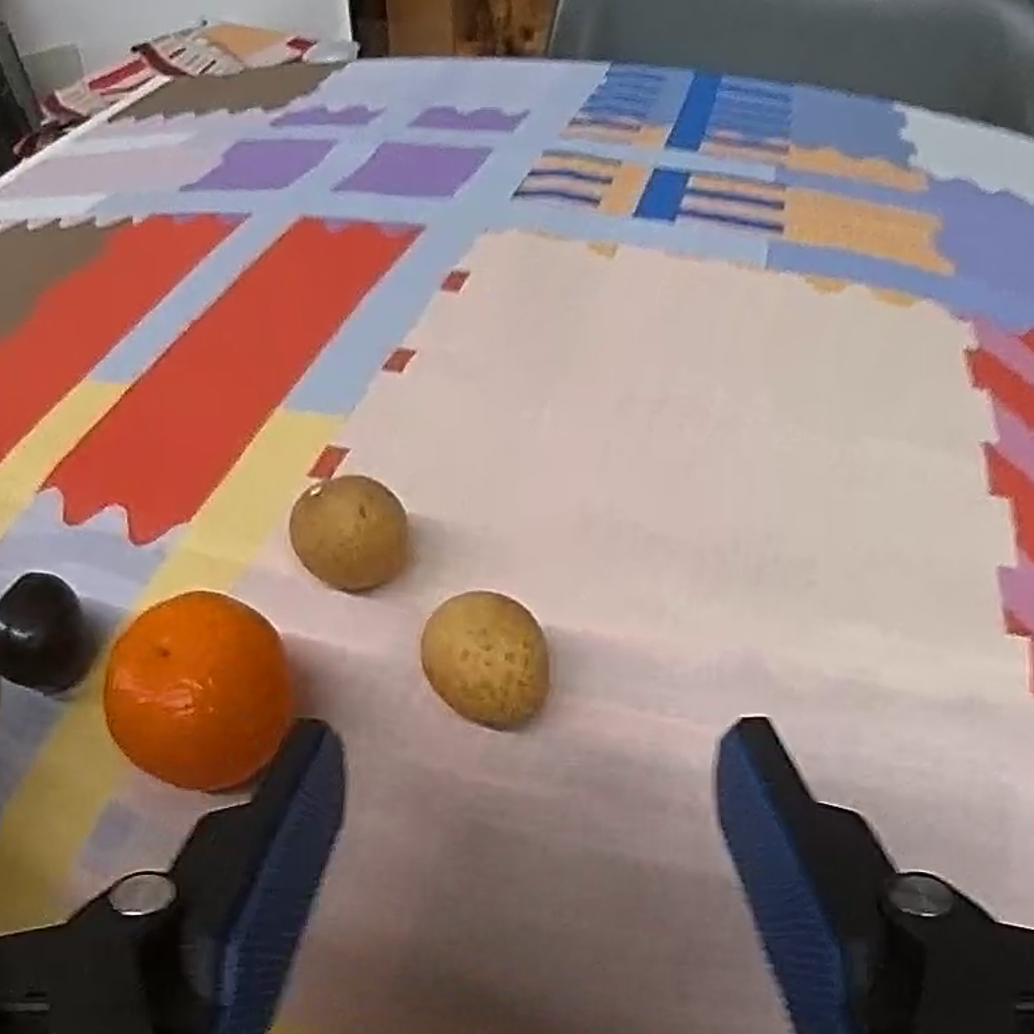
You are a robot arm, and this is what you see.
Prompt: Exchanging the orange at (194,688) with the small tan fruit at (484,652), does the orange at (194,688) travel toward the image's left or right side?
Response: right

Prompt: From the camera's view, which side of the small tan fruit at (484,652) should I push, left or right, to slide it away from the orange at (194,688)?
Response: left

